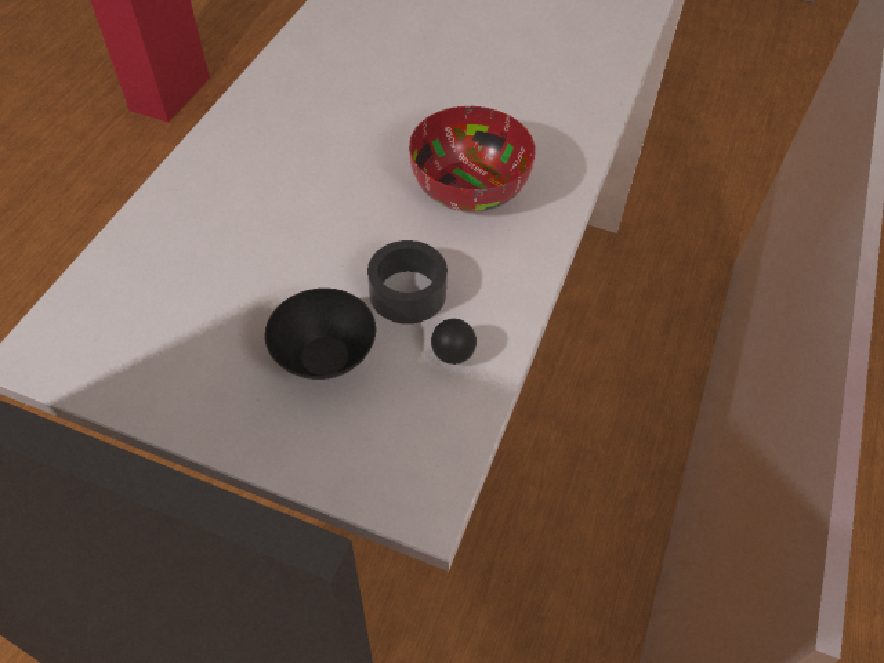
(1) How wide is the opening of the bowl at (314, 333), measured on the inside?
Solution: Approx. 12.9 cm
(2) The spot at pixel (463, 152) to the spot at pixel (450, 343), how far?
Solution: Approx. 38.4 cm
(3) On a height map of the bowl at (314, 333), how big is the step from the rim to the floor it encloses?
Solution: Approx. 5.3 cm
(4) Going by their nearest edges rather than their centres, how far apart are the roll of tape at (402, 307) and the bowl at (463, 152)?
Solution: Approx. 8.2 cm
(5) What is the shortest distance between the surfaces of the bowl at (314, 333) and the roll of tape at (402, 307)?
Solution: Approx. 3.3 cm
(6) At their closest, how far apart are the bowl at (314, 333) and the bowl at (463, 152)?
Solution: Approx. 20.9 cm
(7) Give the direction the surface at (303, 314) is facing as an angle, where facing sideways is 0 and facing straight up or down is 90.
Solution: Approx. 34 degrees
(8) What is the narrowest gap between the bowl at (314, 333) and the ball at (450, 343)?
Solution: Approx. 7.1 cm
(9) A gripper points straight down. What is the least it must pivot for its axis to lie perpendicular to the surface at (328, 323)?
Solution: Approx. 50 degrees
